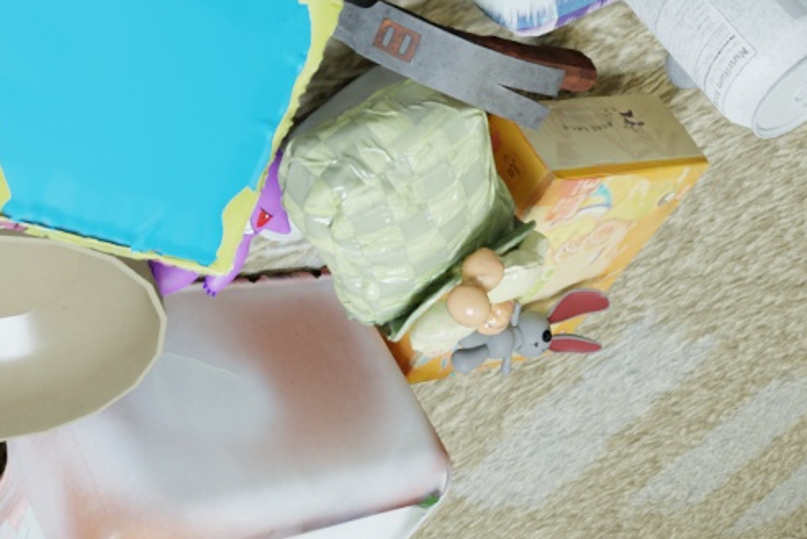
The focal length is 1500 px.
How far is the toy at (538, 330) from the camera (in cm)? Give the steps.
Endpoints: (460, 341), (605, 308)
True size ≈ 9.1 cm
Size in the image = √((605 − 460)² + (341 − 308)²) = 149 px
Depth = focal length × true size / size in the image = 1500 × 9.1 / 149 = 91.6 cm
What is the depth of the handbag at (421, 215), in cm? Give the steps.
Endpoints: (331, 99), (458, 282)
True size ≈ 11.3 cm
Size in the image = √((458 − 331)² + (282 − 99)²) = 223 px
Depth = focal length × true size / size in the image = 1500 × 11.3 / 223 = 76.0 cm
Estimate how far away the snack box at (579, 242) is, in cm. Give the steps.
Endpoints: (389, 340), (706, 168)
True size ≈ 22.6 cm
Size in the image = √((706 − 389)² + (340 − 168)²) = 361 px
Depth = focal length × true size / size in the image = 1500 × 22.6 / 361 = 93.9 cm
